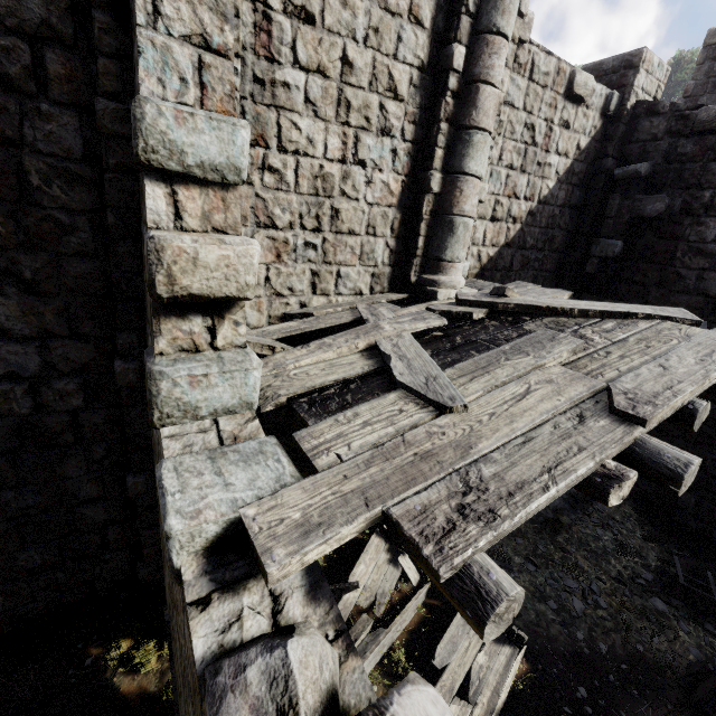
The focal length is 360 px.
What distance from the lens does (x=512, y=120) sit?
6.52 meters

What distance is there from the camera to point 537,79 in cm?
648

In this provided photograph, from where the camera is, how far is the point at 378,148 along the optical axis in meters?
5.36

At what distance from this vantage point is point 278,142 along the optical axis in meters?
4.61

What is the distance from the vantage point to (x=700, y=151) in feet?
22.5

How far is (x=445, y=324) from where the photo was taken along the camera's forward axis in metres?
4.89

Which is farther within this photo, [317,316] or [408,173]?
[408,173]

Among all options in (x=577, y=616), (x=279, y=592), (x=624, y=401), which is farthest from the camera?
(x=577, y=616)

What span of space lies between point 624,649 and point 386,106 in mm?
8912

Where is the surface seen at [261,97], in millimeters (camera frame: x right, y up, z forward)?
(-1174, 3156, 4344)

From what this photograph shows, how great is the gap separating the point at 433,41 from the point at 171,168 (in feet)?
15.5

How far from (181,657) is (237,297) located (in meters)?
2.60

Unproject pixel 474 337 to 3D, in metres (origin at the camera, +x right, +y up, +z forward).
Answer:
(1.46, 0.26, 4.46)

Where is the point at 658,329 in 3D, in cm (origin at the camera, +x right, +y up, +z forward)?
(379, 36, 452)

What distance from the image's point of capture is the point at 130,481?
4.76m

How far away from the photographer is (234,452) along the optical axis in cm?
259

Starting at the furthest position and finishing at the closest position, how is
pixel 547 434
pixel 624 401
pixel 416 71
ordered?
pixel 416 71
pixel 624 401
pixel 547 434

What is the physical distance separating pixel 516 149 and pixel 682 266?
411 centimetres

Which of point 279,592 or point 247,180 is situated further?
point 247,180

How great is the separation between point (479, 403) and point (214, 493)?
2.11 meters

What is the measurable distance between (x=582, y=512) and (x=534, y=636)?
3213 millimetres

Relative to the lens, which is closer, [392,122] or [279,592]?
[279,592]

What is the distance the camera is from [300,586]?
206 cm
